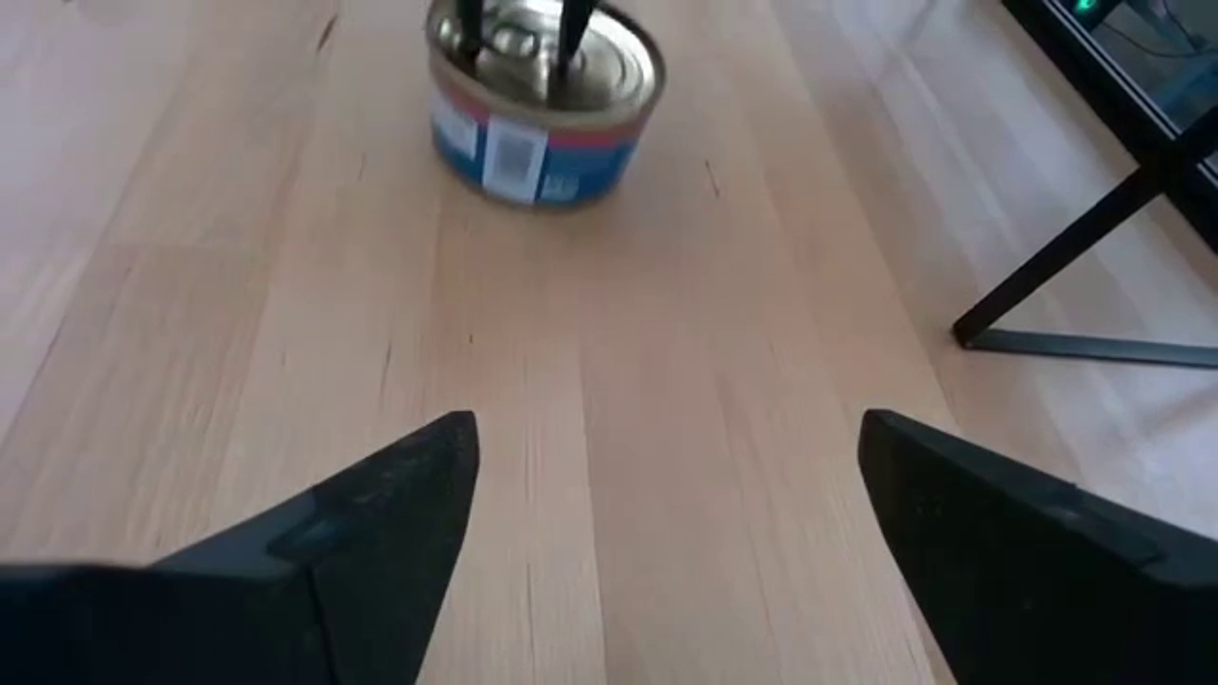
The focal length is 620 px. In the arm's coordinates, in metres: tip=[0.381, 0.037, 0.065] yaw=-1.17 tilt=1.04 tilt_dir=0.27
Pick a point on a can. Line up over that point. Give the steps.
Can: pixel (535, 136)
Where the gripper would land: (588, 572)
Offset right in the picture ≈ -0.030 m
Offset up in the picture ≈ 0.132 m
Picture right, in the arm's axes = (cos(yaw), sin(yaw)) = (cos(-1.17), sin(-1.17)) = (0.390, -0.921)
Picture up, in the arm's axes = (-sin(yaw), cos(yaw)) = (0.921, 0.390)
Move = offset right · picture right + offset up · picture up = -0.030 · (0.390, -0.921) + 0.132 · (0.921, 0.390) = (0.110, 0.079) m
New position = tip + move = (0.381, 0.037) + (0.110, 0.079) = (0.491, 0.116) m
Length of the move = √(0.110² + 0.079²) = 0.135 m
Lined up already (within 0.02 m)? 0.135 ≥ 0.02, so no
